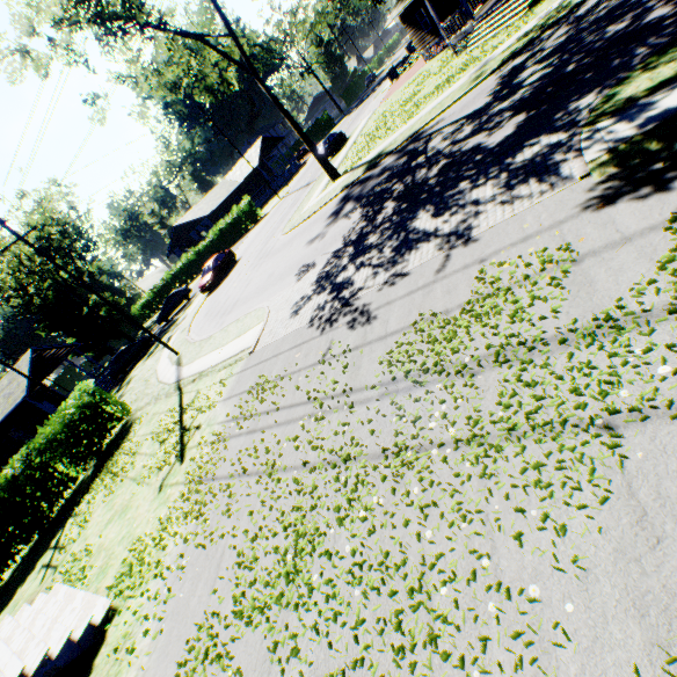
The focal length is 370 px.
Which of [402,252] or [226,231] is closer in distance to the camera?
[402,252]

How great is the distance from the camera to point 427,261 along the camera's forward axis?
27.5ft

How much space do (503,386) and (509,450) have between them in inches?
33.5

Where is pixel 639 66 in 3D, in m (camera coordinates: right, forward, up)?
(6.03, 7.53, 5.45)

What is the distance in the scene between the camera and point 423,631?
343 cm

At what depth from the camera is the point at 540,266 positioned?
5.72 meters

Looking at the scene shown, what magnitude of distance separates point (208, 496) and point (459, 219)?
27.4 feet

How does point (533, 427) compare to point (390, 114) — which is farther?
point (390, 114)

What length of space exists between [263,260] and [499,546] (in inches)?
867

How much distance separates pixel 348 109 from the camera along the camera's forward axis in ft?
245

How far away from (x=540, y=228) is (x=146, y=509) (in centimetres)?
1124

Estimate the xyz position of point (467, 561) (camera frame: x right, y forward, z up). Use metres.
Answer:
(1.26, 3.58, -2.18)

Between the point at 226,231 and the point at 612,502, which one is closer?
the point at 612,502

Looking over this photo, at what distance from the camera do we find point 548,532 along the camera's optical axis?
10.8 ft

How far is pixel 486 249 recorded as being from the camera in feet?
23.1

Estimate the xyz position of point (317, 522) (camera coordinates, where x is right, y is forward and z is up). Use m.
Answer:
(-0.31, 5.29, -2.64)

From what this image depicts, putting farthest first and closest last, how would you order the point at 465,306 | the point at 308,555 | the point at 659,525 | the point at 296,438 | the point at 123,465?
the point at 123,465 → the point at 296,438 → the point at 465,306 → the point at 308,555 → the point at 659,525

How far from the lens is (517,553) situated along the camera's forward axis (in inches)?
132

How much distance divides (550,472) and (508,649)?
5.00ft

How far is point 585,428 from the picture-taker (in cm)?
363

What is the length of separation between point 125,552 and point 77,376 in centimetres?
8363

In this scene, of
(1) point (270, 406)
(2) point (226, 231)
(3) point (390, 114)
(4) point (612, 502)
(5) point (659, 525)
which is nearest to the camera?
(5) point (659, 525)

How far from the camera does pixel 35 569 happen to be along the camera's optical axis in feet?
42.5
